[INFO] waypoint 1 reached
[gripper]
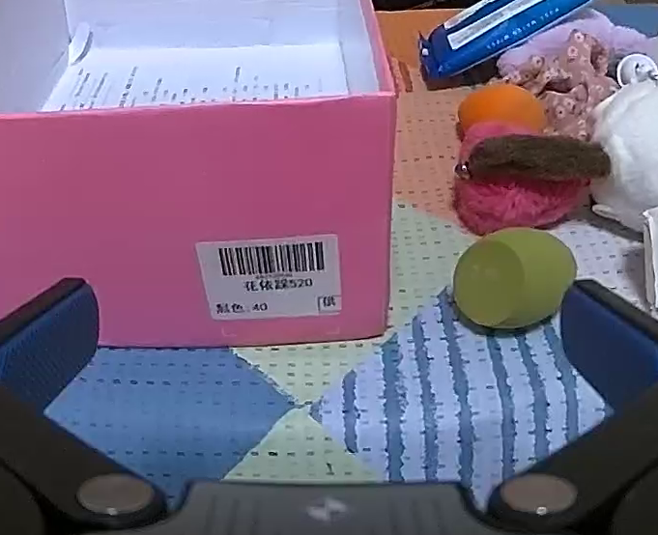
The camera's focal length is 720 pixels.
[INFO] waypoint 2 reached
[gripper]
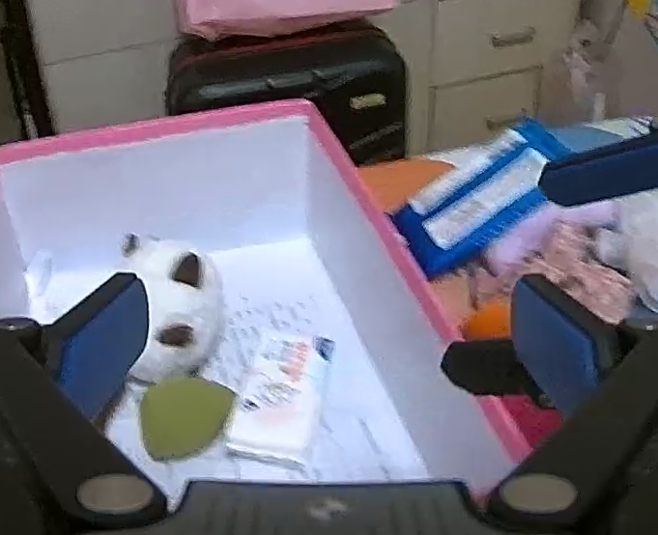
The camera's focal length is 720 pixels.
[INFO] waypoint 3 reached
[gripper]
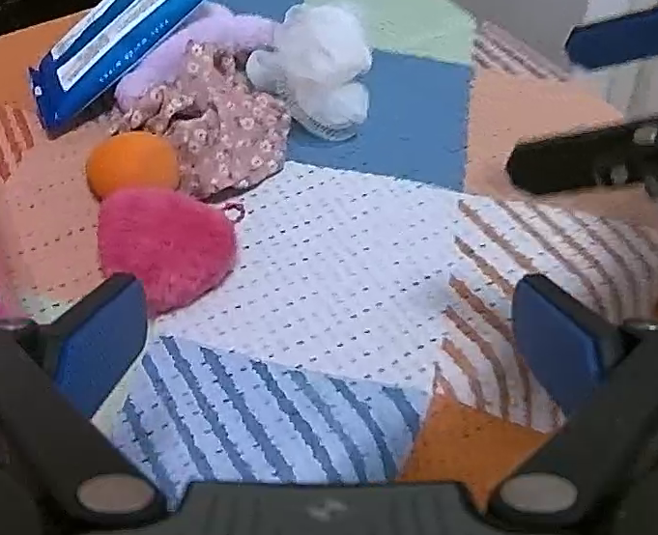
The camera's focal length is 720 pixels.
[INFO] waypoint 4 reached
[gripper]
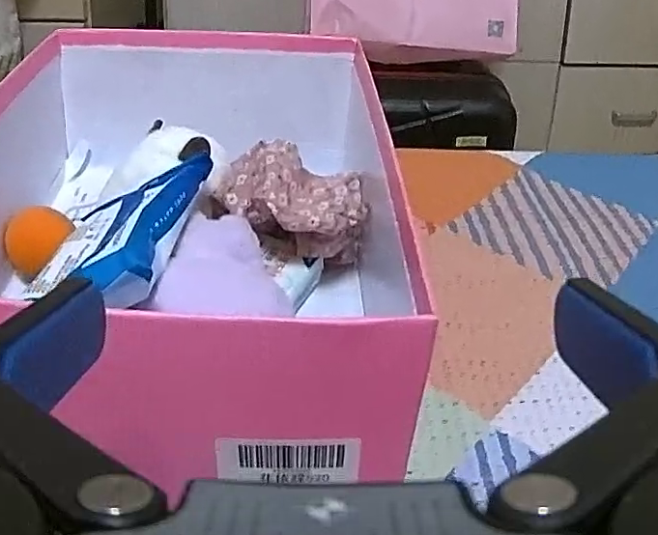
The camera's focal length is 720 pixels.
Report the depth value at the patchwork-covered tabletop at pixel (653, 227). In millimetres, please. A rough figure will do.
480 mm
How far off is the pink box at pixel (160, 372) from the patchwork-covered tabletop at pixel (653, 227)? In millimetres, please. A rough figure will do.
386 mm
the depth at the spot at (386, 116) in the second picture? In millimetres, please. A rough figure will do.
1072 mm
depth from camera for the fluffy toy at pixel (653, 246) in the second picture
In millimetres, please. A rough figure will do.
423 mm
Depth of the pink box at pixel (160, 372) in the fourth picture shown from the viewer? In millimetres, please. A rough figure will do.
224 mm
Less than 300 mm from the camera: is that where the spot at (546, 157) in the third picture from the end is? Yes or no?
no
